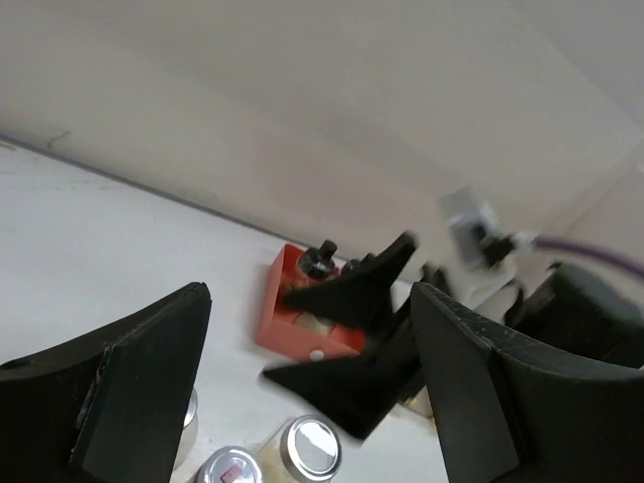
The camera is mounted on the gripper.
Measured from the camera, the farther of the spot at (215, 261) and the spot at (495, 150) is the spot at (495, 150).
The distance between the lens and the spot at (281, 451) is 402 millimeters.
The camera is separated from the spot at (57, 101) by 597 millimeters.
